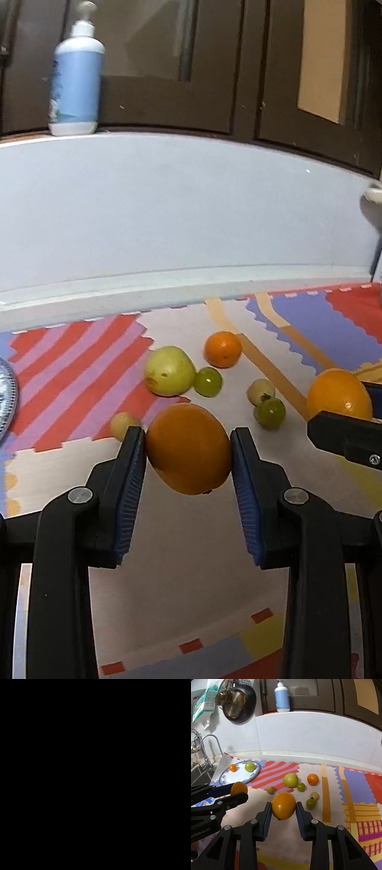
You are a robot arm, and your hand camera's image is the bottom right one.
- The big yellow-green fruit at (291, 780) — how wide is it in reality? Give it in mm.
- It measures about 50 mm.
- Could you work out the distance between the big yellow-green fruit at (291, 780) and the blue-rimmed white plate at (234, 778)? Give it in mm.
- Looks like 274 mm.
